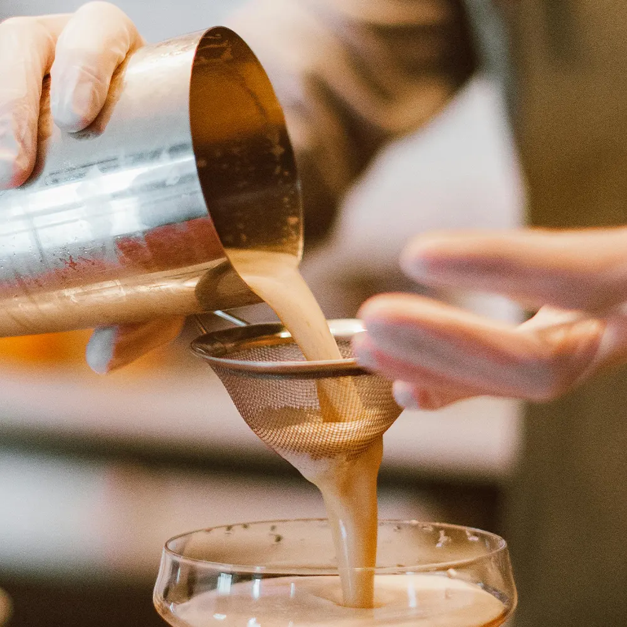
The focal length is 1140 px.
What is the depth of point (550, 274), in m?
0.244
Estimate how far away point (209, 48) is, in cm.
34.2
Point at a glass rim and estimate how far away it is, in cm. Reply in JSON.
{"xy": [333, 570], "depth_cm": 28.8}
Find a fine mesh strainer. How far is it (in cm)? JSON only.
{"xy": [295, 389], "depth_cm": 33.9}
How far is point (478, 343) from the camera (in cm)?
25.0
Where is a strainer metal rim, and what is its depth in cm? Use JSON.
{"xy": [276, 335], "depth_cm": 38.5}
